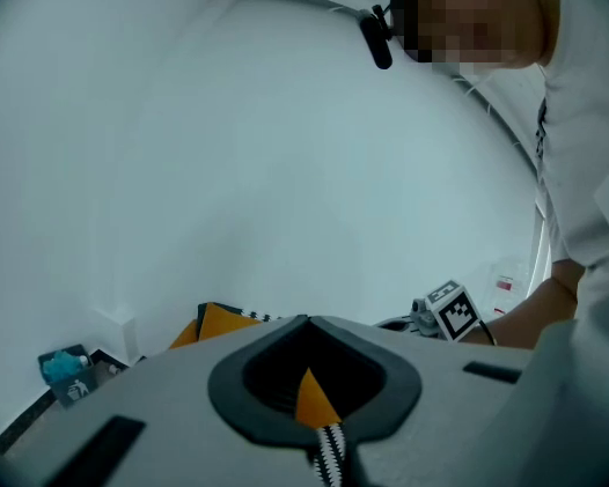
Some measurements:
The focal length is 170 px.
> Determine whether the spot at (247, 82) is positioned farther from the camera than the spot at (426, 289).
nope
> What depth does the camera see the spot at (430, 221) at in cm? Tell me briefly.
It's about 90.3 centimeters away.
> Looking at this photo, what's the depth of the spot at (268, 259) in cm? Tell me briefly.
I'd estimate 77.8 centimeters.
